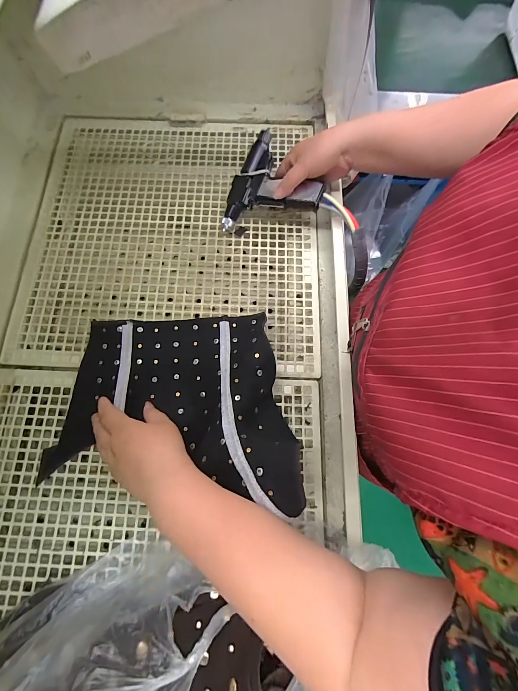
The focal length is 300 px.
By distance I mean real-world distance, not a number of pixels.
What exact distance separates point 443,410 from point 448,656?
4.53 inches

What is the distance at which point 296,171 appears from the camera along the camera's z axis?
388 mm

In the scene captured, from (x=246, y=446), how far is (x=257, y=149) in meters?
0.403

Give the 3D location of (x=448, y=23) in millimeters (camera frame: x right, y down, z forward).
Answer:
(456, -782, 702)

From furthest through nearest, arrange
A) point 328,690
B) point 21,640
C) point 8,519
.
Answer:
point 8,519
point 21,640
point 328,690

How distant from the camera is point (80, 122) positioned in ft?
1.609

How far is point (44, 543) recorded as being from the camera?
14.10 inches

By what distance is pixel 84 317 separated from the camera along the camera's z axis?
1.363 feet

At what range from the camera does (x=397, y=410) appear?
216 mm

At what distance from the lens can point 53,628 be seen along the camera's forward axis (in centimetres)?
29.9

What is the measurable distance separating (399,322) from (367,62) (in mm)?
389

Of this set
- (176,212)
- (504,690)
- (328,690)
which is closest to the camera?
(504,690)

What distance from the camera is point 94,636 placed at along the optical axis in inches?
11.59

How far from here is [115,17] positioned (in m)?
0.267

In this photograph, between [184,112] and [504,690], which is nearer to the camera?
[504,690]

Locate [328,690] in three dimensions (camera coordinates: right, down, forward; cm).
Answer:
(4.2, 21.0, 20.2)

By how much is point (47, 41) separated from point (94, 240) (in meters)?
0.229

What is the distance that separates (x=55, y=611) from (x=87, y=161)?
612mm

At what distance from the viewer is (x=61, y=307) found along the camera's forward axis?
41.8 cm

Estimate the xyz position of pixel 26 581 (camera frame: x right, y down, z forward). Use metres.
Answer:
(-0.266, 0.266, 0.346)

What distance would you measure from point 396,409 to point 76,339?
40.6cm

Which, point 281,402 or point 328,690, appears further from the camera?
point 281,402

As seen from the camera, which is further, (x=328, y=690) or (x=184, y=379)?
(x=184, y=379)
